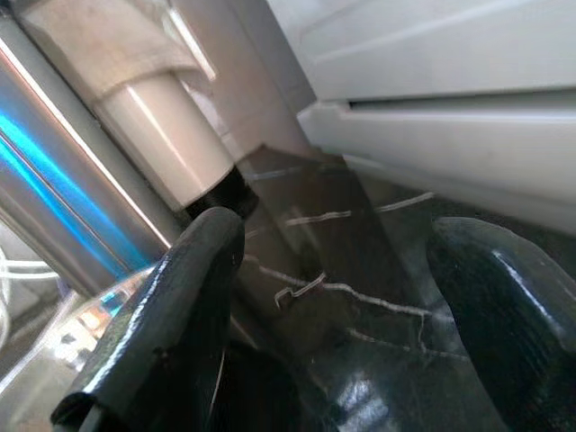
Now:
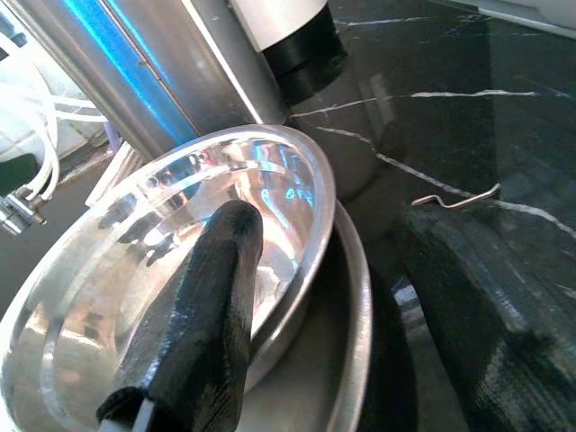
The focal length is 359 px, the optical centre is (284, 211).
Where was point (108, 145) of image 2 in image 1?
[59, 298]
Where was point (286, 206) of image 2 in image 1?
hidden
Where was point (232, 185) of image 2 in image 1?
hidden
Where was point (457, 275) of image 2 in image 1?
on the gripper
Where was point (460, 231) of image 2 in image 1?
on the gripper
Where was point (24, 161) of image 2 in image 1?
out of view
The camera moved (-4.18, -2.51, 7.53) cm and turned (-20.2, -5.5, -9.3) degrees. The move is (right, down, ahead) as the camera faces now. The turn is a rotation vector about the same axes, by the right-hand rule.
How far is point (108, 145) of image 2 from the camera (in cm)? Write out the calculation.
In image 1: (59, 298)
Lens distortion: small
Without the rotation = (59, 298) rotated by (20.2, 5.5, 9.3) degrees = (105, 136)
Parallax in y = 136 - 145 = -9 px, too small to triangulate
Depth by eye ≈ 44.8 cm
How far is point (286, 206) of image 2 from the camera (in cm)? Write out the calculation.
In image 1: hidden, so can't triangulate
Depth by eye ≈ 15.9 cm
